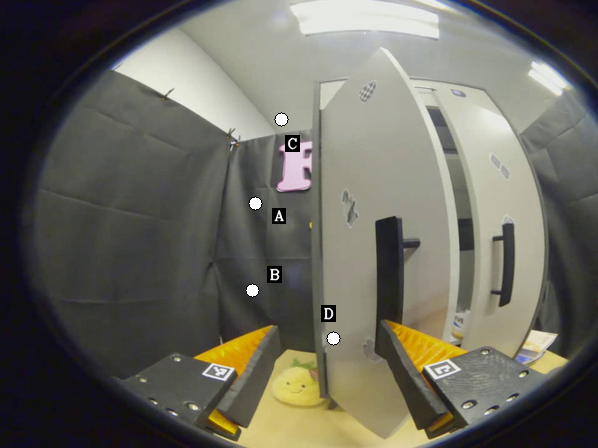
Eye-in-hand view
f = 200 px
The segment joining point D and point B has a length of 72 cm.
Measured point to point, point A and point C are 230 cm apart.
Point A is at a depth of 109 cm.
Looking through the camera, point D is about 34 cm away.
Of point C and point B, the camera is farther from point C.
